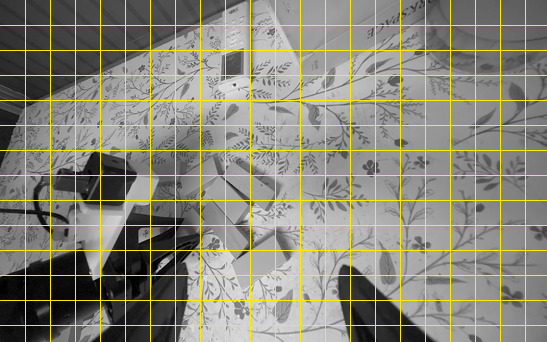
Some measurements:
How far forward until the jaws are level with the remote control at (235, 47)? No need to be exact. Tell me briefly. About 30 cm, forward only.
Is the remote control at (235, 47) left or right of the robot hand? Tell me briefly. Left for the remote control at (235, 47).
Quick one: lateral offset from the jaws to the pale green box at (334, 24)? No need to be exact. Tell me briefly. Maybe 8 cm to the right.
